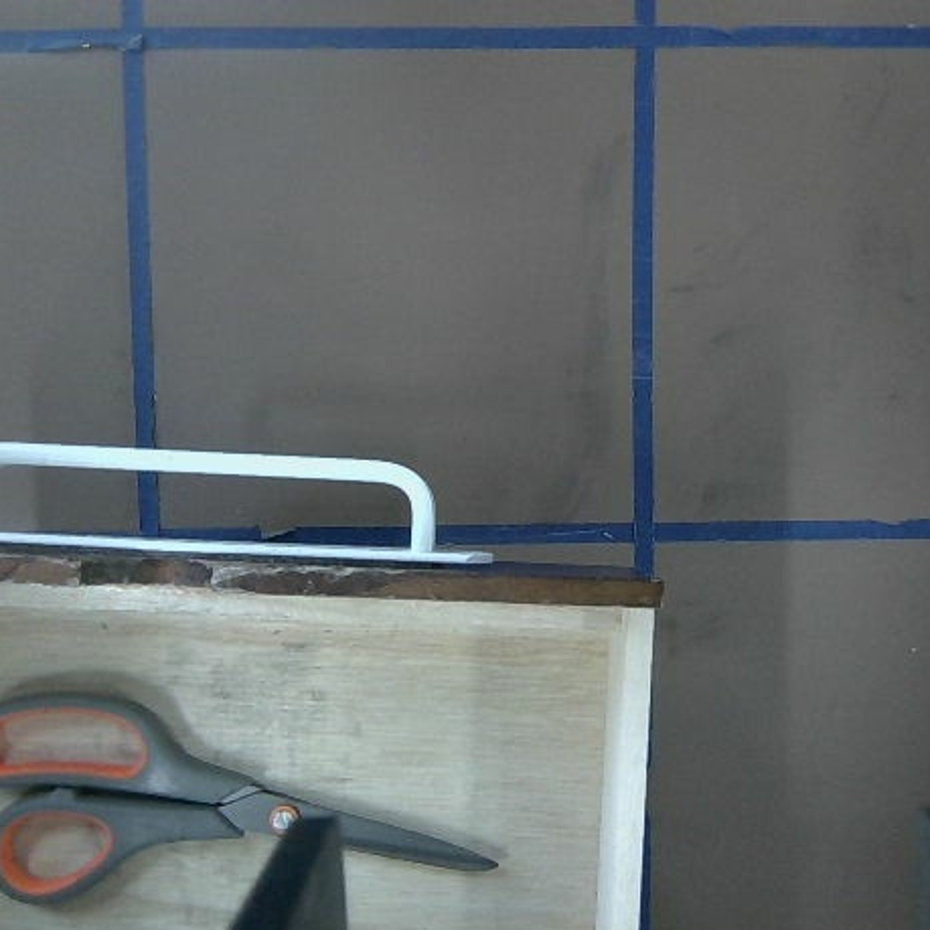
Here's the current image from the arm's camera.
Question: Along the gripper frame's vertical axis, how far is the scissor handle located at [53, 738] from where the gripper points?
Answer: Down: 52 millimeters.

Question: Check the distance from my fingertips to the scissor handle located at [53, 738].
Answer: 273 millimeters.

